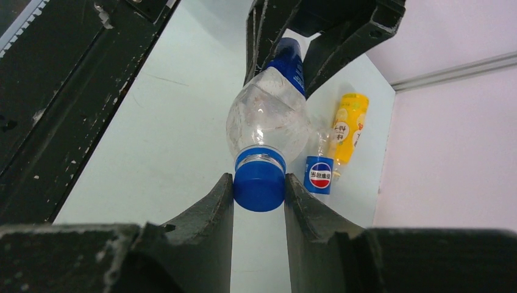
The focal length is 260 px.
**Turn the picture a quarter turn counterclockwise: would the small blue cap seen at (259, 181) be below or above the yellow-orange bottle seen at (350, 114)?**
below

**A robot must accept the correct claim about distance to the camera. Which does it accept: the yellow-orange bottle seen at (350, 114) is nearer or the small blue cap seen at (259, 181) is nearer?**
the small blue cap is nearer

**To help a person at the camera spot the yellow-orange bottle seen at (350, 114), should I tell them it's right or left of the small blue cap seen at (259, 181)?**
right

